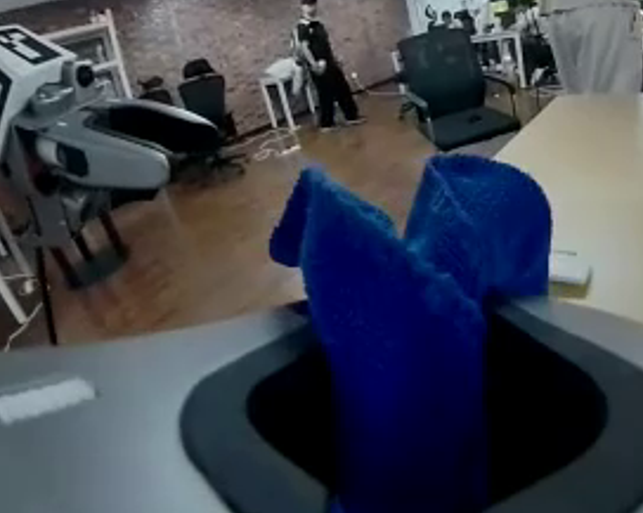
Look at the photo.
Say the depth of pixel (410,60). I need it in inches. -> 71.2 in
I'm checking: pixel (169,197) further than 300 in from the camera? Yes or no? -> no
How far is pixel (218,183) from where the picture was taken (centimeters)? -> 363.8 cm
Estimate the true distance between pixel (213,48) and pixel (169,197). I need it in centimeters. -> 224.5 cm
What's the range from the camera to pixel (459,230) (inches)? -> 3.5 in
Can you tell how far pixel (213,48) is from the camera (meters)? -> 4.413 m
